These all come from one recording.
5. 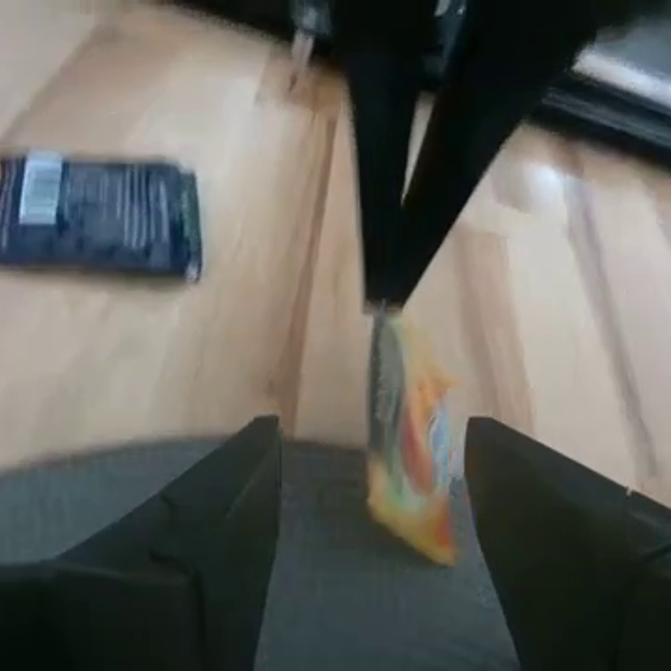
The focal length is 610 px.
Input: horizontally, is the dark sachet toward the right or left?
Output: left
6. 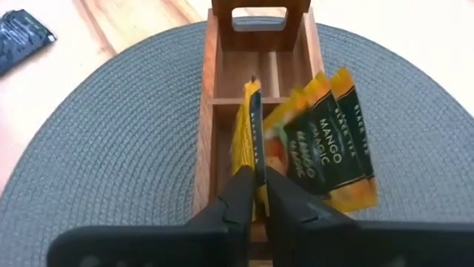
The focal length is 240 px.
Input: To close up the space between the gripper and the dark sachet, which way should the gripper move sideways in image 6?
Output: right
